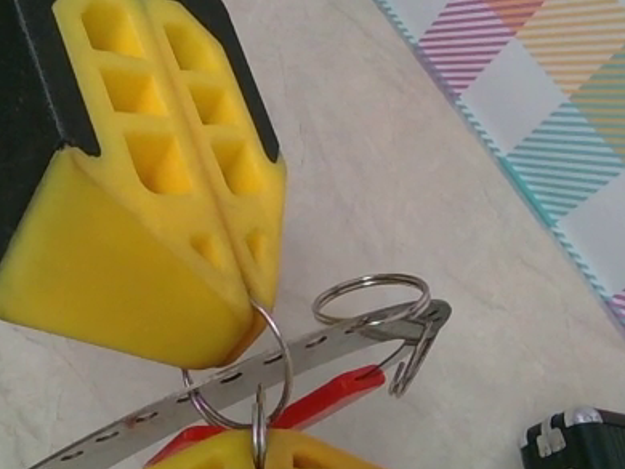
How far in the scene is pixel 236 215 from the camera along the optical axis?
0.338ft

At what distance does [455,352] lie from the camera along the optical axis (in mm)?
482

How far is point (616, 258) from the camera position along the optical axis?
623 mm

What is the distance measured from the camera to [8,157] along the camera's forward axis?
0.09m

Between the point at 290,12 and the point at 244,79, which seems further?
the point at 290,12

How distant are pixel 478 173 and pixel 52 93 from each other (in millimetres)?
587

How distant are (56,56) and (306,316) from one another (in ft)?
1.19

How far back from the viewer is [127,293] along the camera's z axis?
9.1 centimetres

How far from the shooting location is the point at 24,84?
8.4 centimetres

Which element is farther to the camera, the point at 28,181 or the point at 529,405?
the point at 529,405

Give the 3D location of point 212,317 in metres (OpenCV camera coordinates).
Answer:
(-0.015, 0.013, 0.095)

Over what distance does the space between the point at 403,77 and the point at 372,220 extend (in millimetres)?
220

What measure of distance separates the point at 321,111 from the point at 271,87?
5.0 centimetres

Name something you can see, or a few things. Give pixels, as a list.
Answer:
- small metal ring (242, 376)
- keyring (289, 362)

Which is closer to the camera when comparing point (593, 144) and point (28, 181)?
point (28, 181)

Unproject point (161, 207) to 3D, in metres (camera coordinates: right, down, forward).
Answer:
(-0.022, -0.004, 0.089)

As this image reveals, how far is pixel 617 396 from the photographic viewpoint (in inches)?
21.10

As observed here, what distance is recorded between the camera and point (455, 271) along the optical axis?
1.757 feet
